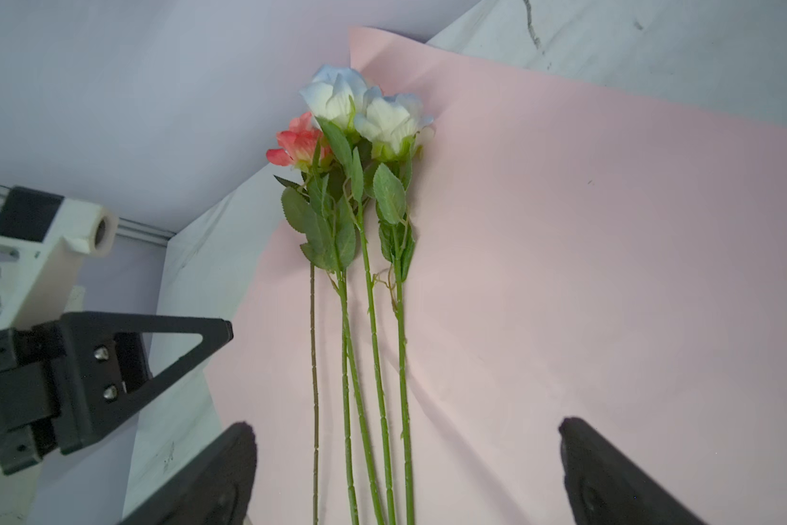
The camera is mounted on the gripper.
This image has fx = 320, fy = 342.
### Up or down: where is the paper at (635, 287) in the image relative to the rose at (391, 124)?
down

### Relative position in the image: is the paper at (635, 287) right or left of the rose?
right

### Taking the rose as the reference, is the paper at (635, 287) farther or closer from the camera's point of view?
closer

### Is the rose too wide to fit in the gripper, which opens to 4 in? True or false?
False.

